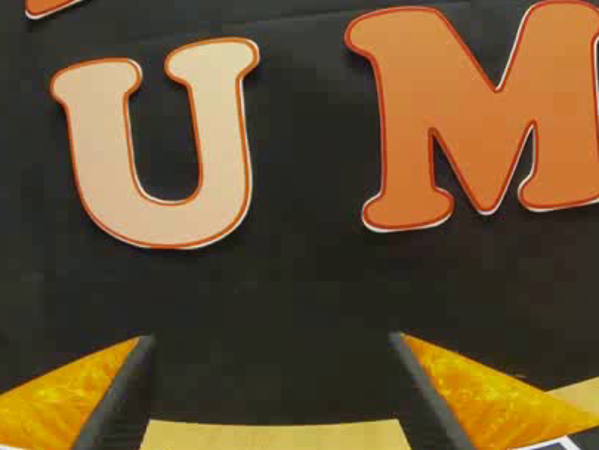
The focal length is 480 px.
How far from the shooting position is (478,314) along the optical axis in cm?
65.7

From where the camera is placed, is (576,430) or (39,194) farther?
(39,194)

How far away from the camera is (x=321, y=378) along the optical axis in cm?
71.0

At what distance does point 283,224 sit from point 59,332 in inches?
16.70

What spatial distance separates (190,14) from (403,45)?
0.291 meters

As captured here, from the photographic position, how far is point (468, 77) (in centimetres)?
54.2

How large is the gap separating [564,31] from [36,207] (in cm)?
81.5

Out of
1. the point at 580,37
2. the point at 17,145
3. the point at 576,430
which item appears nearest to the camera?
the point at 576,430

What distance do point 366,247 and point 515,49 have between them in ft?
1.171

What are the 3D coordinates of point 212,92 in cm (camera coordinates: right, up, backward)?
(-11.4, 19.3, -58.4)

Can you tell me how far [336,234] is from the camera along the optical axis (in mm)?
628

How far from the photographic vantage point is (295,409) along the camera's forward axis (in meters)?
0.733

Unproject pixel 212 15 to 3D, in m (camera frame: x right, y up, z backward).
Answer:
(-0.116, 0.313, -0.563)

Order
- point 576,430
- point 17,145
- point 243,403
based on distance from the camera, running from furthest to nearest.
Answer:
point 243,403 → point 17,145 → point 576,430

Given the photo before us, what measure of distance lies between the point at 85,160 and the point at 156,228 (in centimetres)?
15.2

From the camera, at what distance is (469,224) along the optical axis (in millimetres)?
611

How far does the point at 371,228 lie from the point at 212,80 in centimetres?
30.4

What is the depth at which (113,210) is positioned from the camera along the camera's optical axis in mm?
637

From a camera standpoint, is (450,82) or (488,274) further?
(488,274)

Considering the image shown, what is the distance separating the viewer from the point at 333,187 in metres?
0.608

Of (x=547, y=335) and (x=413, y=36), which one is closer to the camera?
(x=413, y=36)

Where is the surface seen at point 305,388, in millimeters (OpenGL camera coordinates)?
(13, -299, -718)

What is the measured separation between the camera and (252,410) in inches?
28.96
